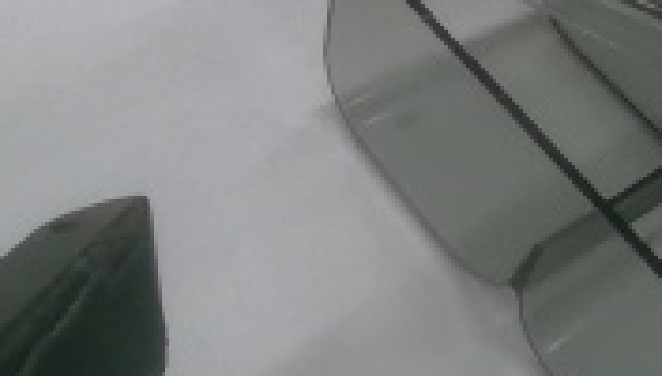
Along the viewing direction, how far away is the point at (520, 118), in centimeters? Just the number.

11.7

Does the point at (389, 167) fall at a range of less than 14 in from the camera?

yes

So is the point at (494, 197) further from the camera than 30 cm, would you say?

no

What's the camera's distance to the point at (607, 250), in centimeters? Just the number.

11.1

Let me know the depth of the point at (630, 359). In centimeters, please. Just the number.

11.8

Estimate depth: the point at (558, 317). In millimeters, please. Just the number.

131

